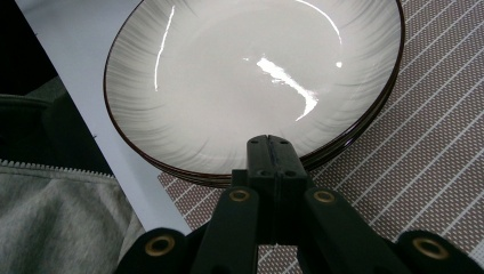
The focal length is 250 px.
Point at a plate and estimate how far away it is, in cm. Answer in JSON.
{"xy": [231, 71], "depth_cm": 18.7}
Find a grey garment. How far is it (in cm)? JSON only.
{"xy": [71, 227], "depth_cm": 18.2}
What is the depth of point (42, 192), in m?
0.19
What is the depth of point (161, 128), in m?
0.17
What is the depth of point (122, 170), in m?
0.18
